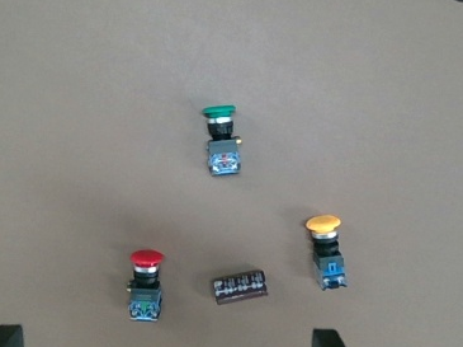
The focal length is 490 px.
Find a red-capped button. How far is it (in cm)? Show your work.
Location: (146, 258)
Endpoints: (131, 258), (163, 258)
Span in pixels = 163 - 131 = 32 px
Actual span ~ 3.6 cm
Distance = focal length * actual span / span in pixels = 490 * 3.6 / 32 = 55.1 cm
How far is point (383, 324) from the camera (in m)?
0.59
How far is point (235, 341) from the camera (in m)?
0.60
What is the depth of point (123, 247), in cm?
59.1
